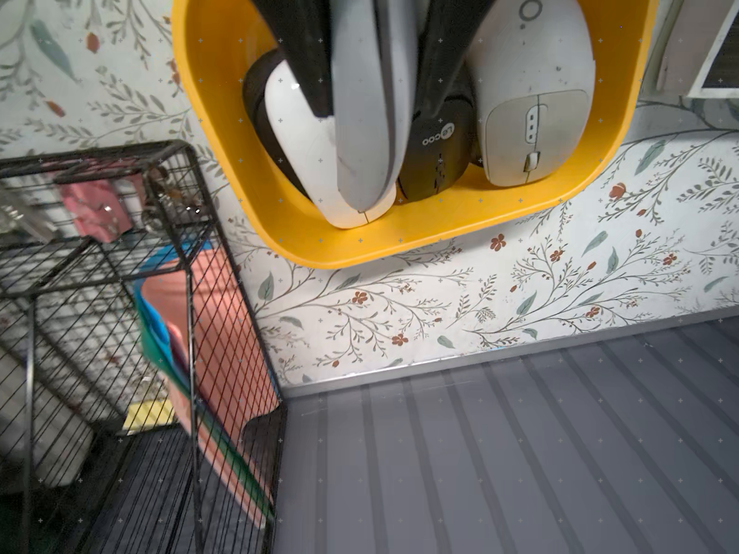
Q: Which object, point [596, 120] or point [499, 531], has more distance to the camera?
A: Point [499, 531] is further away.
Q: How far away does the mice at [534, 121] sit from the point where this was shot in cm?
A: I'd say 18.0 centimeters.
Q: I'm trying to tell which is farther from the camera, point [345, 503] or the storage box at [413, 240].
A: Point [345, 503], I'd say.
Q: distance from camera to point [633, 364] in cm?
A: Looks like 40.0 centimeters.
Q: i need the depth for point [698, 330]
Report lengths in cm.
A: 43.0 centimeters or so.
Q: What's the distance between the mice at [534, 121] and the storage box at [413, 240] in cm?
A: 9.8 centimeters
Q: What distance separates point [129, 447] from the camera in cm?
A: Point [129, 447] sits about 37.7 centimeters away.
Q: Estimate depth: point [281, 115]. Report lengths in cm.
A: Looks like 17.0 centimeters.
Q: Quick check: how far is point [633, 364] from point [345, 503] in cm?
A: Just about 39.9 centimeters.
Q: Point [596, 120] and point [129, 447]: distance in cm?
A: I get 54.8 centimeters.
